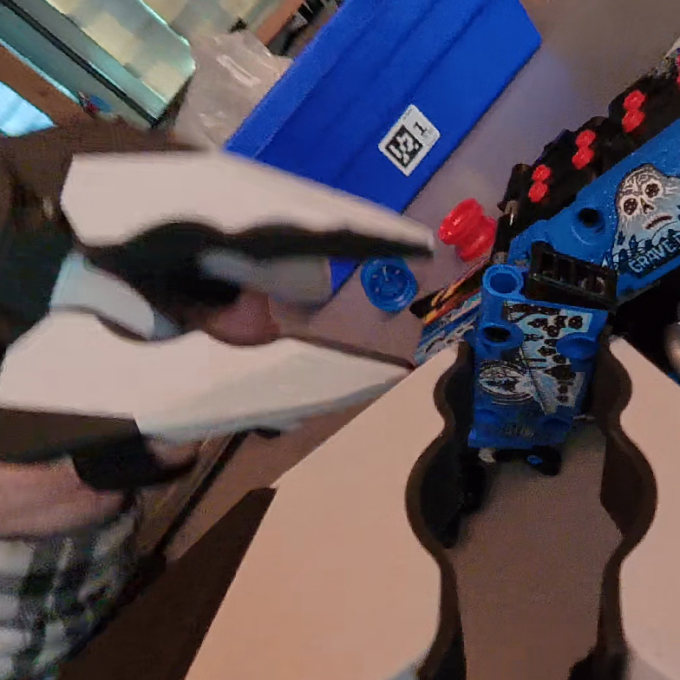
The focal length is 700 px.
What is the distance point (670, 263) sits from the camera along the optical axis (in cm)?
15.6

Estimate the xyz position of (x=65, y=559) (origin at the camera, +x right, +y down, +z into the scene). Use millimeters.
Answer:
(-111, 98, 342)

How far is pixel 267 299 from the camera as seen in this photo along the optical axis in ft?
0.800

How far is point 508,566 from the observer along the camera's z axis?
0.756ft

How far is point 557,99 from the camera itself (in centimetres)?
45.1

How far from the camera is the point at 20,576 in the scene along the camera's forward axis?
0.340m

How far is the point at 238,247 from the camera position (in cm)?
19.6

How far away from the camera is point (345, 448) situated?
10.2 cm

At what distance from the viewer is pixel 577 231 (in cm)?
16.5

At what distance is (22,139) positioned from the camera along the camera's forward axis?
0.762 ft
